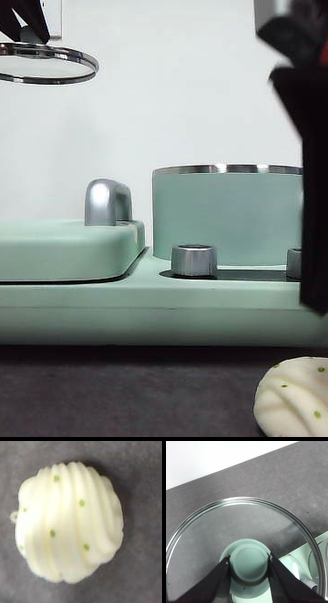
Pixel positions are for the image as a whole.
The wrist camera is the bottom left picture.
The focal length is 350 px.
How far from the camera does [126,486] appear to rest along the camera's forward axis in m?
0.181

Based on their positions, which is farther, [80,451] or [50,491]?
[80,451]

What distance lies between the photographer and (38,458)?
184mm

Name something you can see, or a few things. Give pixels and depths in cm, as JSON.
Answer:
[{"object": "ridged bun", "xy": [69, 521], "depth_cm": 15.7}]

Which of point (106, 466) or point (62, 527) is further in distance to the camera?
point (106, 466)

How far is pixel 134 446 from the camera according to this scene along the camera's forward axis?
0.178 meters

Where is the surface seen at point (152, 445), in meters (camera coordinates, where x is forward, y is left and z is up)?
(0.177, -0.036, 0.039)

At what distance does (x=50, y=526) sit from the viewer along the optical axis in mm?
158

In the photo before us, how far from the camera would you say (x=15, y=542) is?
0.623ft

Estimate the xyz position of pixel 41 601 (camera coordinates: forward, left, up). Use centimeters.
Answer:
(19.2, 2.2, -4.3)

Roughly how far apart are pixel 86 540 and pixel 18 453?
64 millimetres

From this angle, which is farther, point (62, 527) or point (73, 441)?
point (73, 441)

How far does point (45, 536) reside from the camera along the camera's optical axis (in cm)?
15.9

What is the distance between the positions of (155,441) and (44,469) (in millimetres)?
58

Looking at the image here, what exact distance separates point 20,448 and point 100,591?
0.088 metres

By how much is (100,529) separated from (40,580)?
0.053 m

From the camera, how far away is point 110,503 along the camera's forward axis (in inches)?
6.41

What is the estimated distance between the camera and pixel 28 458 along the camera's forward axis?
0.605ft
